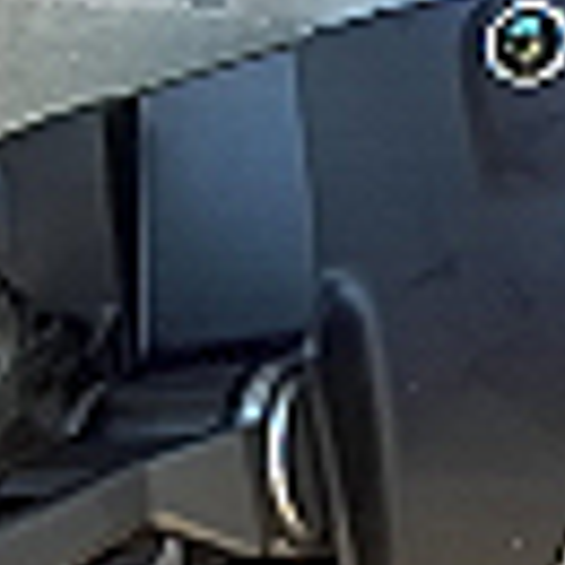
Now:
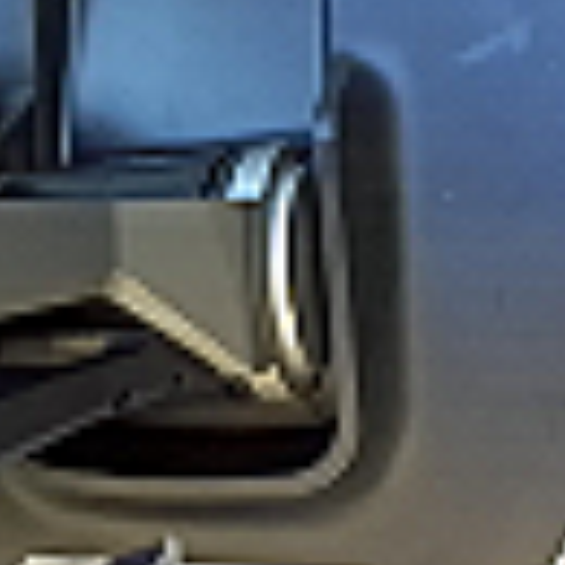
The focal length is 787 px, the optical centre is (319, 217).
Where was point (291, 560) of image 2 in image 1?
out of view
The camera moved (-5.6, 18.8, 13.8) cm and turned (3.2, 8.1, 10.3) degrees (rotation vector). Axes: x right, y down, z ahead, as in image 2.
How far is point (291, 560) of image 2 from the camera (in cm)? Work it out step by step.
Match in image 1: out of view, so can't triangulate
Depth ≈ 40.1 cm
